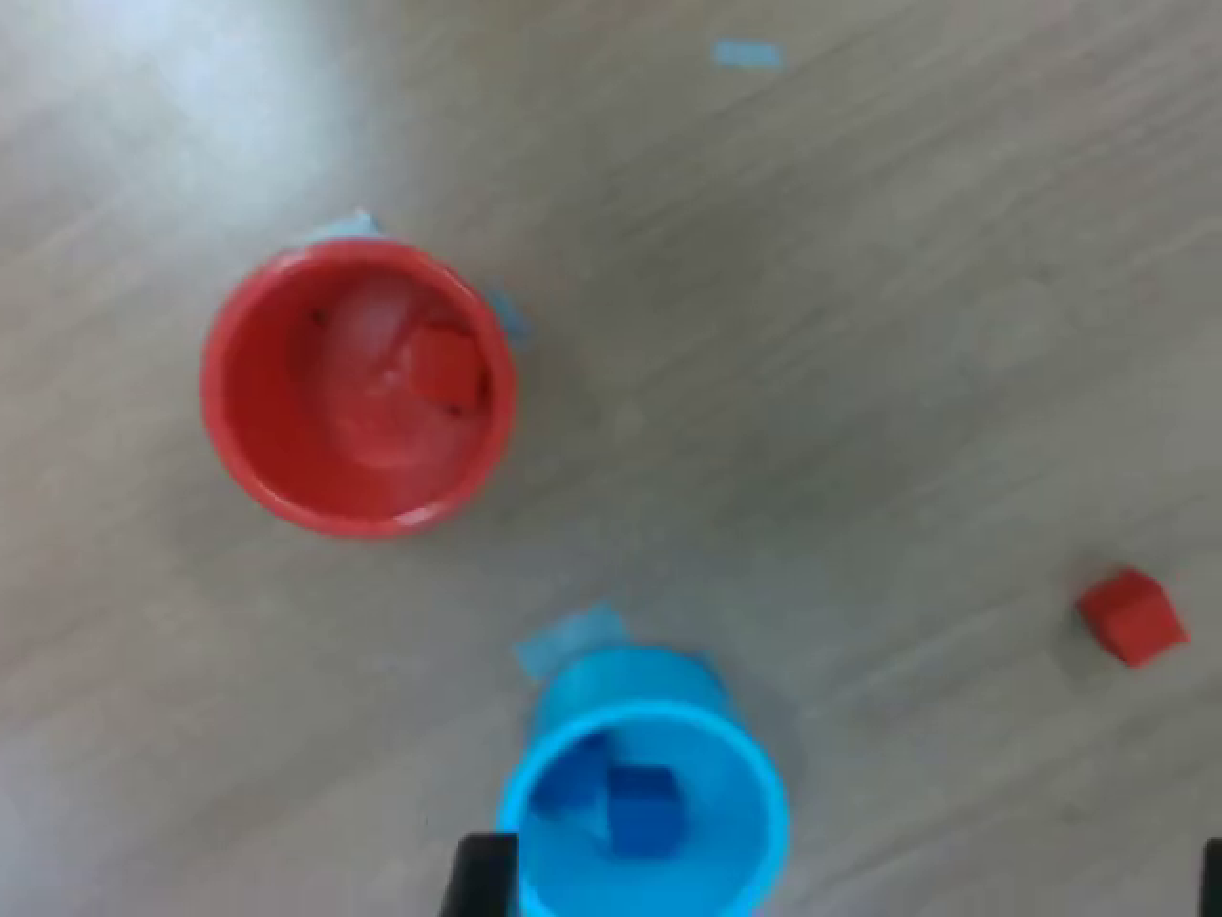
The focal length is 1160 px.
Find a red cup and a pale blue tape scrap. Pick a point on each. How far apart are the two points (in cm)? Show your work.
Red cup: pixel (358, 386), depth ≈ 42.8 cm
Pale blue tape scrap: pixel (583, 631), depth ≈ 46.3 cm
Offset across the image ≈ 12.5 cm
Depth offset = 46.3 - 42.8 = 3.5 cm
Straight-line distance = sqrt(offset across the image^2 + depth offset^2) = sqrt(12.5^2 + 3.5^2) = 13.0 cm
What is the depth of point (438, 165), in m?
0.417
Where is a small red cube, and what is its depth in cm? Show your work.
Pixel: (1131, 616)
Edges: (1110, 579), (1153, 658)
Size in pixels = sqrt((1153 - 1110)^2 + (658 - 579)^2) = 90 px
True size ≈ 3.3 cm
Distance from the camera = focal length * true size / size in pixels = 1160 * 3.3 / 90 = 42.5 cm
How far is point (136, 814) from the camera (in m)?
0.470
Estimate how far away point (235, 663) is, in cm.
45.7
